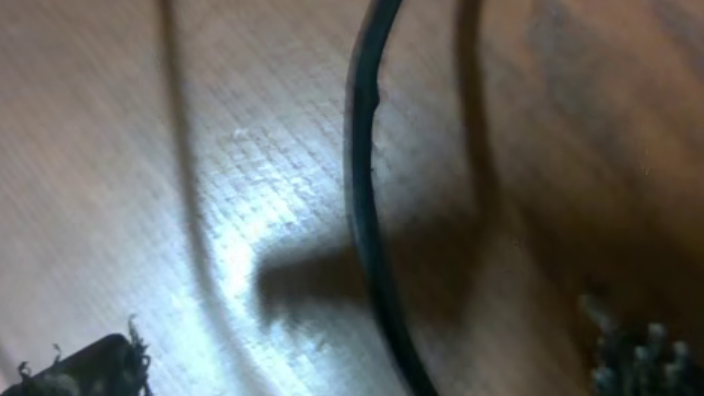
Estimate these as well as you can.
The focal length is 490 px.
[request] Checking: how far is point (496, 348) from my camera right now in inches?
[reply] Its depth is about 4.1 inches.
[request] the depth at point (332, 371) in inches?
[reply] It's 4.6 inches away.
[request] Camera distance of point (359, 164) in inches?
[reply] Approximately 4.2 inches.
[request] Which object lies further away from the lens, point (373, 119) or point (201, 357)?
[reply] Point (201, 357) is more distant.
[request] Is distance camera to point (180, 92) smaller than 3 inches? (Y/N)
[reply] N
[request] distance camera point (428, 103)
In inches, please.
[reply] About 4.0 inches.
